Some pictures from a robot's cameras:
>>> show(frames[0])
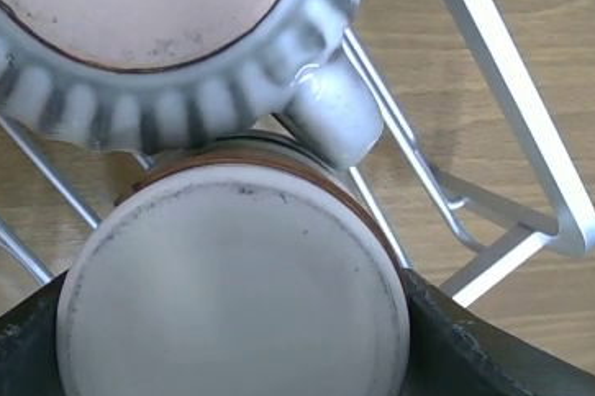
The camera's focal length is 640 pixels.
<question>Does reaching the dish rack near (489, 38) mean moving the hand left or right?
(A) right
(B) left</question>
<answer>A</answer>
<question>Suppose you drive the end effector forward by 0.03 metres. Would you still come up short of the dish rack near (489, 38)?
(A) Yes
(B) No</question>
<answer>A</answer>
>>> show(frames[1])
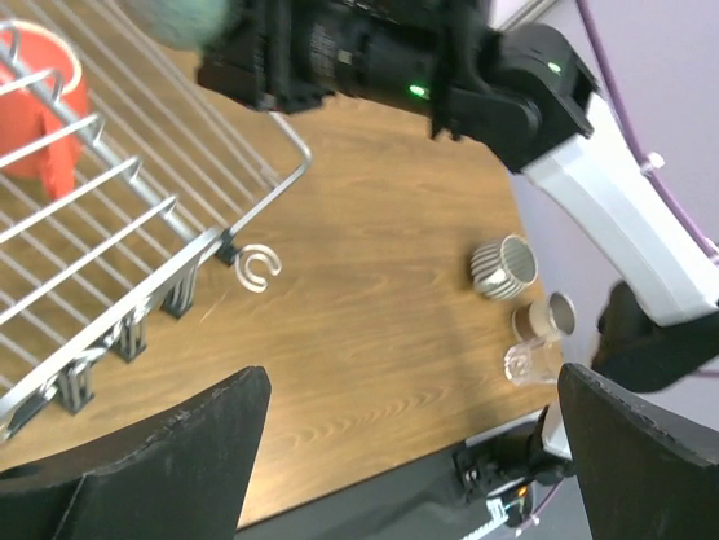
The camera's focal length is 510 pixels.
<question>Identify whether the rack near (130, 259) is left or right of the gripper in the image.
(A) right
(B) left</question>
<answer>B</answer>
